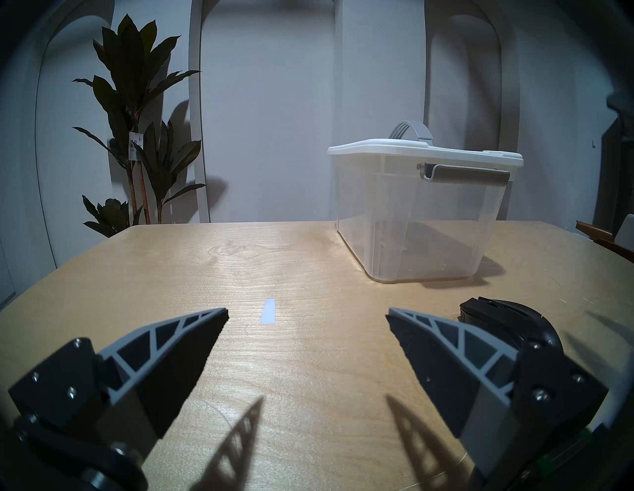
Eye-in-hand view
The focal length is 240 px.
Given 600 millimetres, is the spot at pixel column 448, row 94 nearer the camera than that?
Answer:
No
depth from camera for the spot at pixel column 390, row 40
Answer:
115.7 centimetres
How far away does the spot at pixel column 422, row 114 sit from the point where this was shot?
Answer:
130.8 centimetres
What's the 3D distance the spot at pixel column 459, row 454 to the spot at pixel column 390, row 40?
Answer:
166.2 centimetres
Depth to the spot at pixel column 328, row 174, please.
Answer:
152.0 centimetres
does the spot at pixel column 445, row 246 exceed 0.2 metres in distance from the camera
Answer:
Yes
